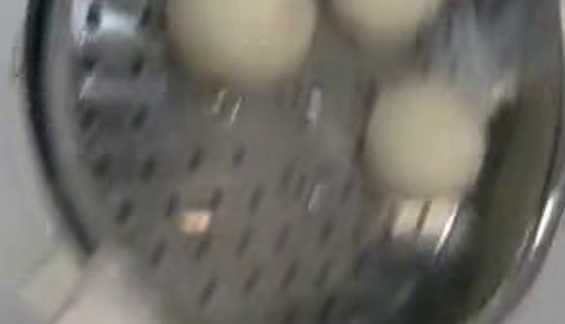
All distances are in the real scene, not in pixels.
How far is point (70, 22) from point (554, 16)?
0.27 meters

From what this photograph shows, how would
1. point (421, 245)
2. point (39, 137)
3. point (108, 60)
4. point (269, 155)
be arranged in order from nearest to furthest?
point (39, 137)
point (108, 60)
point (269, 155)
point (421, 245)

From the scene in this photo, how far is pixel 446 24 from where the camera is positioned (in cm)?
41.6

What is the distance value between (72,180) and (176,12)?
0.10 meters

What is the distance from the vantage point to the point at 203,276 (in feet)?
1.08

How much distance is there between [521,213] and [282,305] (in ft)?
0.49

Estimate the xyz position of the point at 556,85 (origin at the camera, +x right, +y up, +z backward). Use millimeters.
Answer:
(161, 44, -392)

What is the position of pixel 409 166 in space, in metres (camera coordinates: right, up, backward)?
(0.074, -0.003, -0.381)

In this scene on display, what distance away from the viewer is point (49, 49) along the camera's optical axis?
0.28m

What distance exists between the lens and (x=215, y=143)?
0.33 meters

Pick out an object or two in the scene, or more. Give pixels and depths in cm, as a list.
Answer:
- steamer (506,213): 38.5 cm

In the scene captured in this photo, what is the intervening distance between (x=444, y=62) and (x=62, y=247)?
0.26 metres

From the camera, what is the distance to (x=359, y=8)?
359 mm

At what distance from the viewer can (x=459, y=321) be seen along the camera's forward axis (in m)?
0.34

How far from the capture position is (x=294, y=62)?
0.33 meters

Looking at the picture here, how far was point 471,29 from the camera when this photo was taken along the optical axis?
1.362 ft

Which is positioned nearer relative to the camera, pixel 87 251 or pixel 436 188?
pixel 87 251

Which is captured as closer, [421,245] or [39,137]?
[39,137]
